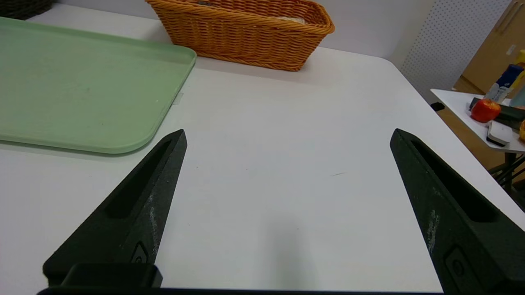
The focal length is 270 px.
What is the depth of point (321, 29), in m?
0.409
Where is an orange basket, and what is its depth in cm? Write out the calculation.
Position in the image: (245, 34)
Edges: (168, 35), (326, 35)
Apparent size = 326 - 168 = 158 px
Real size ~ 26.0 cm
Depth = focal length * real size / apparent size = 270 * 26.0 / 158 = 44.4 cm
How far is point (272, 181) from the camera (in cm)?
24.8
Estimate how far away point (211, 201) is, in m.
0.218
